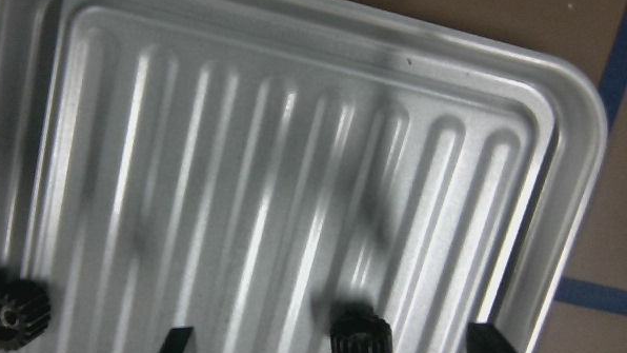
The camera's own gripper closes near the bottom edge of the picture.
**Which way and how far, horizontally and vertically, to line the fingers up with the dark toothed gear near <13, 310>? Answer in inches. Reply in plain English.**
Go 4.2 inches to the left and 0.3 inches up.

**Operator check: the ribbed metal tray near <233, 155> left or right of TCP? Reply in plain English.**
Left, I think.

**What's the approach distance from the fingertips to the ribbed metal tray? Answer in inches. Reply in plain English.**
Estimated 0.6 inches.

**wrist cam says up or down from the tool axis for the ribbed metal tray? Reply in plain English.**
Nudge it up.

